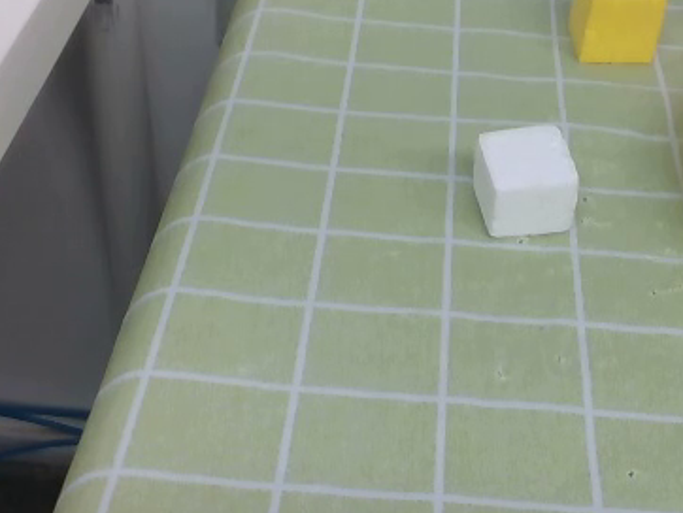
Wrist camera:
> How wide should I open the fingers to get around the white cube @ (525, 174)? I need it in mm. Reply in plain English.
The width across the white cube @ (525, 174) works out to 41 millimetres.
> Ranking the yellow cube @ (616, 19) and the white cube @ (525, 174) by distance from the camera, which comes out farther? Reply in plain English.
Of the yellow cube @ (616, 19) and the white cube @ (525, 174), the one sitting further away is the yellow cube.
